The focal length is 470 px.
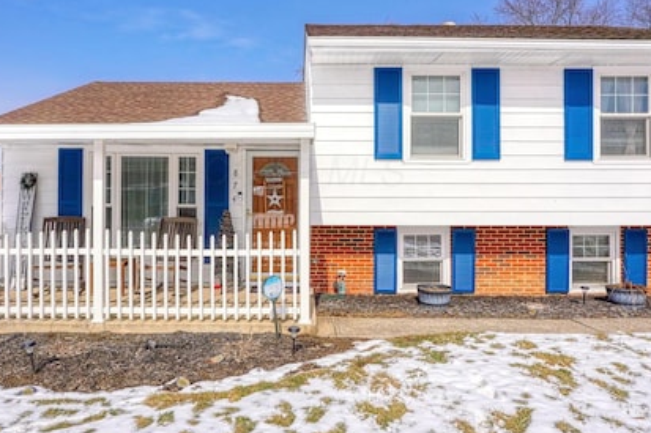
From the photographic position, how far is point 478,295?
24.8 feet

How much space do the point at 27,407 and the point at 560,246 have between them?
7247 millimetres

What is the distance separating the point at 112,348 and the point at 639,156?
7684mm

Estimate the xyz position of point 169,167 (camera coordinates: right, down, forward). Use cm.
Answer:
(-282, -89, 825)

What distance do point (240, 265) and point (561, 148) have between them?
5504mm

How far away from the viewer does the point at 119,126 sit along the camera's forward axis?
5304 millimetres

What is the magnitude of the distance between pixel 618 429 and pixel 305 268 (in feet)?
10.5

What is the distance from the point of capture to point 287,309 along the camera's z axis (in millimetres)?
5836

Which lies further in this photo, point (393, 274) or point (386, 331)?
point (393, 274)

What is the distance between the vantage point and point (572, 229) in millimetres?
7682

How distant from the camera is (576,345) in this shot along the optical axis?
539cm

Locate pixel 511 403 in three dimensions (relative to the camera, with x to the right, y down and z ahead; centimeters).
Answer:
(148, 148, 398)

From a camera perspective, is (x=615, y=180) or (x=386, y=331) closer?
(x=386, y=331)

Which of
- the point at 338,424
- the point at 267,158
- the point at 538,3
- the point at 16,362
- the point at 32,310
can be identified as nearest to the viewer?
the point at 338,424

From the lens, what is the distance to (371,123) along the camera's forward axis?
6.87m

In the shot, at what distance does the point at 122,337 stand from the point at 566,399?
14.7 feet

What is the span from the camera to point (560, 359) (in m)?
4.90

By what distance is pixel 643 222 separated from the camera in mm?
7254

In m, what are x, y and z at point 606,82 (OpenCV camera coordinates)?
(4.24, -2.05, 7.13)

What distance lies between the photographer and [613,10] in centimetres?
1933

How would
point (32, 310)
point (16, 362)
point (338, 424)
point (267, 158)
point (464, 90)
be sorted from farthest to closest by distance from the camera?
point (267, 158)
point (464, 90)
point (32, 310)
point (16, 362)
point (338, 424)

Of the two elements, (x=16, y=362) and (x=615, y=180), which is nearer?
(x=16, y=362)

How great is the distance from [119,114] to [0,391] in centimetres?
490
